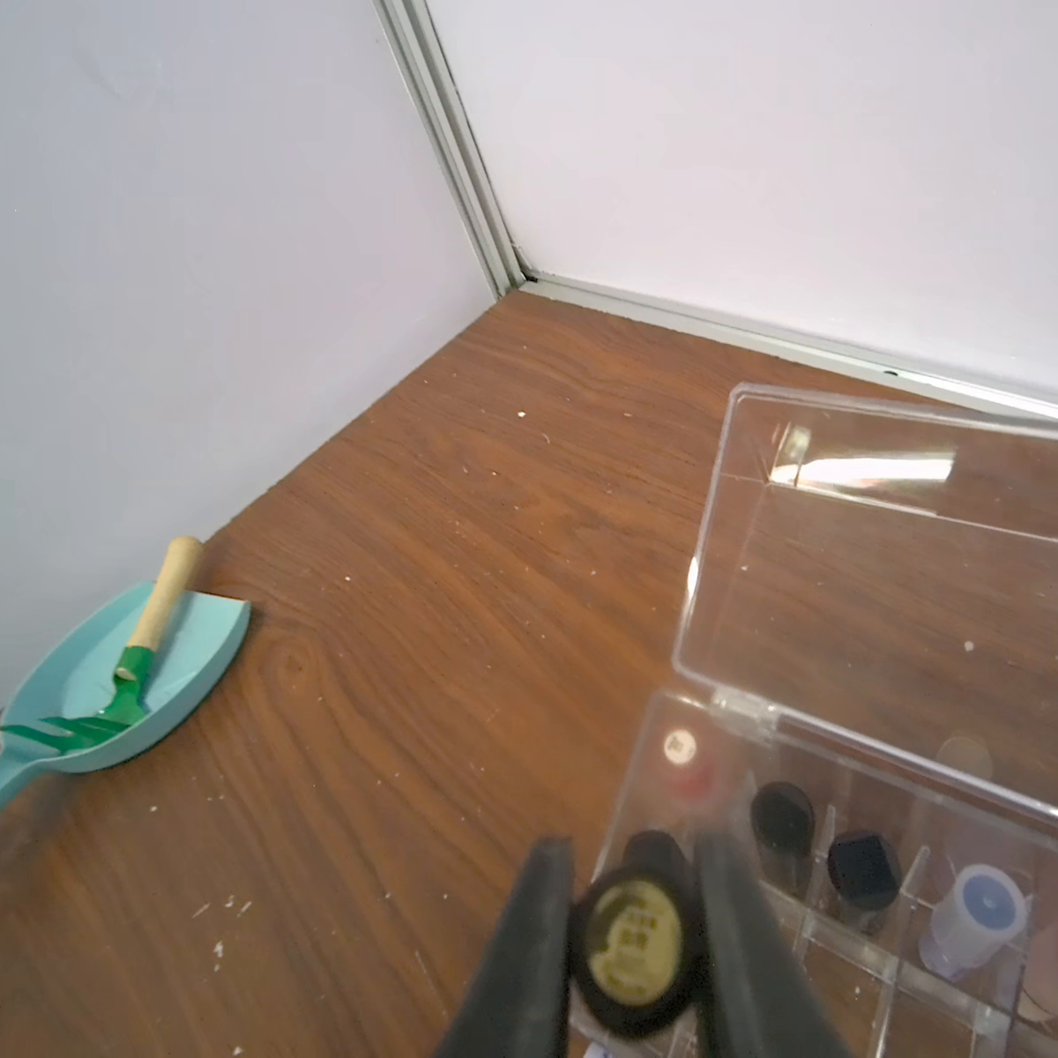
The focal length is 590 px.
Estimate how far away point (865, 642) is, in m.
0.310
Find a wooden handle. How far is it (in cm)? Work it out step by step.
Position in the image: (182, 553)
Opposite edges: (143, 647), (190, 537)
Size in pixels = √((190 - 143)² + (647 - 537)²) = 120 px
Real size ≈ 8.6 cm
Distance from the camera = focal length × real size / size in pixels = 590 × 8.6 / 120 = 42.3 cm
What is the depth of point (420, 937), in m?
0.270
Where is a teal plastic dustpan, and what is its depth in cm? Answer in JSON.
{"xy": [70, 685], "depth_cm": 42.7}
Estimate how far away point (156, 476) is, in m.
0.487
